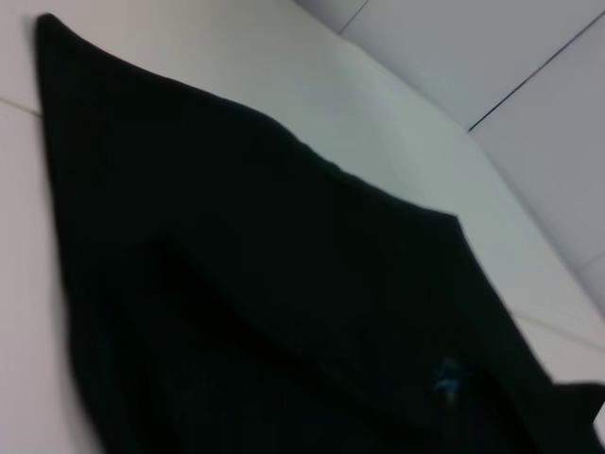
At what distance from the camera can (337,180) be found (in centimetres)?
53.3

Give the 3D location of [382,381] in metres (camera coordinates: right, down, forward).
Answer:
(0.055, 0.097, 0.368)

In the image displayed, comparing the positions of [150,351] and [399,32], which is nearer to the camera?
[150,351]

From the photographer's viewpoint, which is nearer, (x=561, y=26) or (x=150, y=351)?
(x=150, y=351)

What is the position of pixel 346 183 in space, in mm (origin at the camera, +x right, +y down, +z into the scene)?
(48, -44, 544)

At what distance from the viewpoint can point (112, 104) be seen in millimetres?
365

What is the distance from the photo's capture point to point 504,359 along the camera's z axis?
533 mm

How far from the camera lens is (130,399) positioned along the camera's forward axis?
238 mm

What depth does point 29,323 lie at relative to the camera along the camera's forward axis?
9.17 inches

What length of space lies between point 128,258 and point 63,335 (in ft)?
0.177

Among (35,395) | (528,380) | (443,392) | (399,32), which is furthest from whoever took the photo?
(399,32)

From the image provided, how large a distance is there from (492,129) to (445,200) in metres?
0.435

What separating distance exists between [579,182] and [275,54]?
1.972 feet

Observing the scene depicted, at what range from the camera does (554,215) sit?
3.247ft

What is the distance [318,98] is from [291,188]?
231mm

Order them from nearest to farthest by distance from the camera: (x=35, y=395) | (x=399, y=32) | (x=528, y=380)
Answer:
1. (x=35, y=395)
2. (x=528, y=380)
3. (x=399, y=32)

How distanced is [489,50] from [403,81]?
6.10 inches

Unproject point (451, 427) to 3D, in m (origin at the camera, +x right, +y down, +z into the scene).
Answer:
(0.104, 0.133, 0.390)

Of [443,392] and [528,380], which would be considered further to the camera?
[528,380]

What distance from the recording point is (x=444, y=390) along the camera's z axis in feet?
1.363

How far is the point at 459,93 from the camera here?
41.65 inches

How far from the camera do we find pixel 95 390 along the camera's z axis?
231mm

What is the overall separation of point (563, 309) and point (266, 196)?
0.546m
